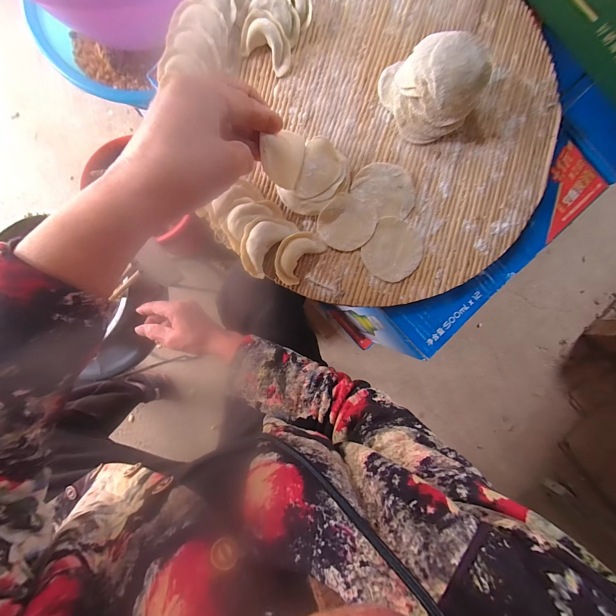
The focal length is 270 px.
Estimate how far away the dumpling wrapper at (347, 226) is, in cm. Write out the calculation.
Endpoints: (366, 201), (328, 246)
True size ~ 5.8 cm
Apparent size = sqrt((366 - 328)**2 + (246 - 201)**2) = 59 px
Depth = focal length * true size / apparent size = 270 * 5.8 / 59 = 26.5 cm
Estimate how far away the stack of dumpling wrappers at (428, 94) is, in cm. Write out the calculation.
Endpoints: (395, 123), (487, 50)
True size ~ 11.0 cm
Apparent size = sqrt((487 - 395)**2 + (123 - 50)**2) = 117 px
Depth = focal length * true size / apparent size = 270 * 11.0 / 117 = 25.4 cm
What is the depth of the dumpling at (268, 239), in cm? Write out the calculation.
Endpoints: (292, 222), (251, 275)
True size ~ 6.5 cm
Apparent size = sqrt((292 - 251)**2 + (275 - 222)**2) = 67 px
Depth = focal length * true size / apparent size = 270 * 6.5 / 67 = 26.2 cm
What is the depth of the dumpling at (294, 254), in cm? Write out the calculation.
Endpoints: (316, 233), (279, 280)
True size ~ 5.8 cm
Apparent size = sqrt((316 - 279)**2 + (280 - 233)**2) = 60 px
Depth = focal length * true size / apparent size = 270 * 5.8 / 60 = 26.1 cm
